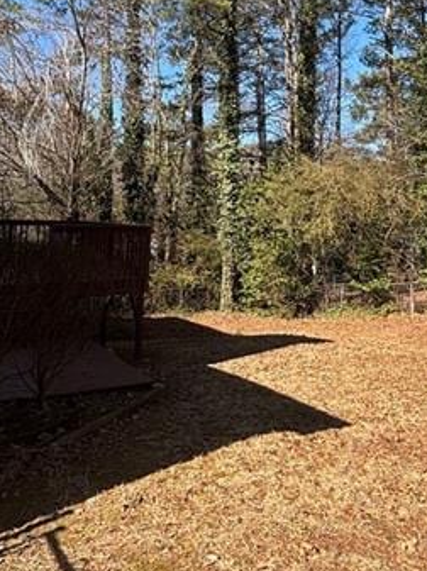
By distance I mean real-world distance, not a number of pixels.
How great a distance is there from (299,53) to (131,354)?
9084 mm

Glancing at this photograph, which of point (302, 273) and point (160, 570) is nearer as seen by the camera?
point (160, 570)

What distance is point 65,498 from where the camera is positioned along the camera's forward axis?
156 inches

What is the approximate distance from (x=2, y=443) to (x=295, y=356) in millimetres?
3883

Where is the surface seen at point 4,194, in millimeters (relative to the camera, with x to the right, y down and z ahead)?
(-4666, -2108, 14108)

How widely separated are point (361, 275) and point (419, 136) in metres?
2.69

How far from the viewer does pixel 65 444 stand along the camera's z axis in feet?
15.8

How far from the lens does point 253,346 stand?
28.1 feet

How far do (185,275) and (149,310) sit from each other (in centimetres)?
103

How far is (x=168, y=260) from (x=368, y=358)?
274 inches

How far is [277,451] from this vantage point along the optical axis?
15.4 ft

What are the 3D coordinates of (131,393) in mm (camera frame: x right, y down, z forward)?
(-748, 945, 6106)

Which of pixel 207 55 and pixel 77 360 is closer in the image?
pixel 77 360

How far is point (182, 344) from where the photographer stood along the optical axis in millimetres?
8682

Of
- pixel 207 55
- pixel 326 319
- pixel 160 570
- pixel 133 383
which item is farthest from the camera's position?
pixel 207 55

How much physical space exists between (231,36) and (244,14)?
1.38 metres

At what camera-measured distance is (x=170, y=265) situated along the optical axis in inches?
517

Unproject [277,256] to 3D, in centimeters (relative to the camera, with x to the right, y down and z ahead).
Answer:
(117, -58, 1159)

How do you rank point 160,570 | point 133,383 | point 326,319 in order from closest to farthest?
point 160,570, point 133,383, point 326,319

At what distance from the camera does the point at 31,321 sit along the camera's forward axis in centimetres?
540

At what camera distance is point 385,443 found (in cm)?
479

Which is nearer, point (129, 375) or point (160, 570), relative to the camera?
point (160, 570)

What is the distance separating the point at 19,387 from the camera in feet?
19.2
